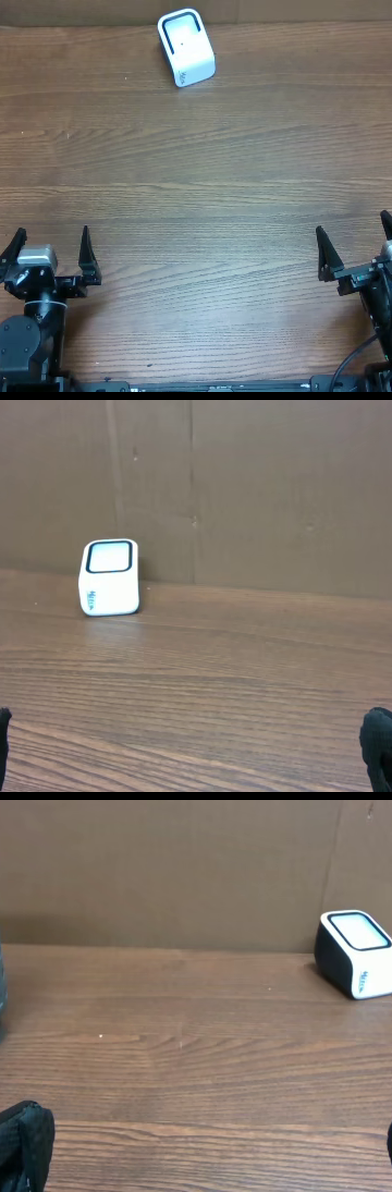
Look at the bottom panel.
true distance the white scanner @ 360,954 to the point at 262,1024 = 167 mm.
range to the point at 368,1104 = 315 mm.
the point at 84,1044 vs the point at 102,1123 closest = The point at 102,1123.
lens-to-white scanner @ 360,954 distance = 456 mm.
camera range to the point at 20,1116 = 87 mm.
